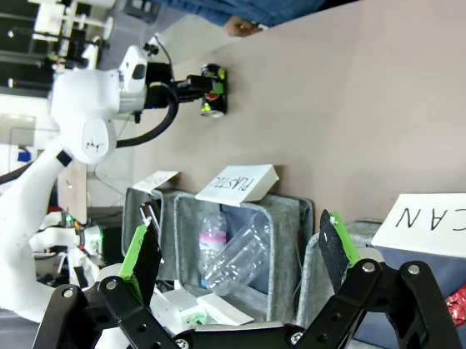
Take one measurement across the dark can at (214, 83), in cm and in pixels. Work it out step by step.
True size ≈ 11.7 cm
Opposite edges: (214, 64), (214, 117)
Apparent size = 117 − 64 = 53 px
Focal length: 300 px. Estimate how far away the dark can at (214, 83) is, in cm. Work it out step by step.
Distance from the camera = focal length × true size ÷ apparent size = 300 × 11.7 ÷ 53 = 66.2 cm
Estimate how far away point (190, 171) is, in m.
0.771
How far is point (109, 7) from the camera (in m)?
4.292
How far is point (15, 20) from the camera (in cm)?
439.9
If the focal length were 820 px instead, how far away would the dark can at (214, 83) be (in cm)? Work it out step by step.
Distance from the camera = focal length × true size ÷ apparent size = 820 × 11.7 ÷ 53 = 181.0 cm
